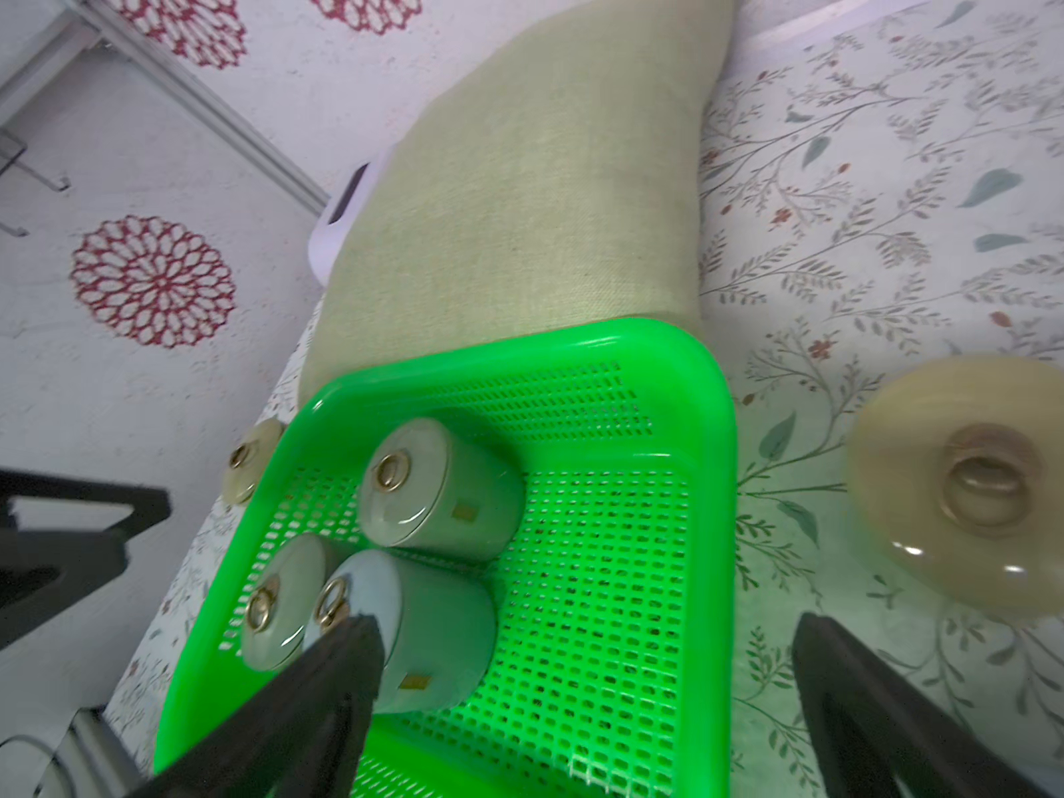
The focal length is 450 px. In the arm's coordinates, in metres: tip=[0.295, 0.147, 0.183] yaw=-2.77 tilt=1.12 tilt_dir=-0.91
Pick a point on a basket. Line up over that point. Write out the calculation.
Basket: at (643, 345)
Spot straight below the gripper: (707, 669)
Error right in the picture ~ -0.014 m
Error up in the picture ~ 0.135 m
Picture right, in the arm's axes = (cos(yaw), sin(yaw)) = (cos(-2.77), sin(-2.77)) = (-0.932, -0.363)
Picture up, in the arm's axes = (-sin(yaw), cos(yaw)) = (0.363, -0.932)
Move = error right * picture right + error up * picture up = -0.014 * (-0.932, -0.363) + 0.135 * (0.363, -0.932) = (0.062, -0.121) m
Target = tip + move = (0.295, 0.147) + (0.062, -0.121) = (0.357, 0.026) m
Distance to move = sqrt(0.062**2 + (-0.121)**2) = 0.136 m
Lined up to begin with (within 0.02 m)? 0.136 >= 0.02, so no
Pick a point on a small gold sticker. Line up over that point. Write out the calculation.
Small gold sticker: at (463, 512)
Spot straight below the gripper: (707, 669)
Error right in the picture ~ -0.158 m
Error up in the picture ~ 0.086 m
Picture right, in the arm's axes = (cos(yaw), sin(yaw)) = (cos(-2.77), sin(-2.77)) = (-0.932, -0.363)
Picture up, in the arm's axes = (-sin(yaw), cos(yaw)) = (0.363, -0.932)
Move = error right * picture right + error up * picture up = -0.158 * (-0.932, -0.363) + 0.086 * (0.363, -0.932) = (0.178, -0.023) m
Target = tip + move = (0.295, 0.147) + (0.178, -0.023) = (0.473, 0.124) m
Distance to move = sqrt(0.178**2 + (-0.023)**2) = 0.179 m
Lined up to begin with (within 0.02 m)? 0.179 >= 0.02, so no
